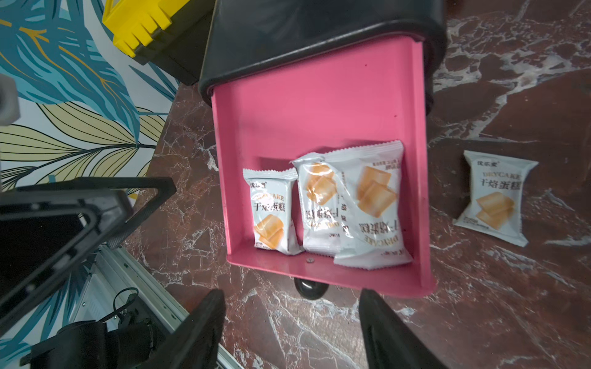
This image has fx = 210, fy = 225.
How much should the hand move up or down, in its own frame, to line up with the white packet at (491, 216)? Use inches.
Down: 1.1 inches.

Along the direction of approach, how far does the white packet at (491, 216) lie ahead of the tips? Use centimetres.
10.1 centimetres.

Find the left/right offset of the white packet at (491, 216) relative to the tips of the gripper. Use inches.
Right: 7.5 inches.

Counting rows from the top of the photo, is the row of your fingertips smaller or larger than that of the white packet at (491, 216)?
Larger.

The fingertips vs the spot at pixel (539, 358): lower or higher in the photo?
Higher.

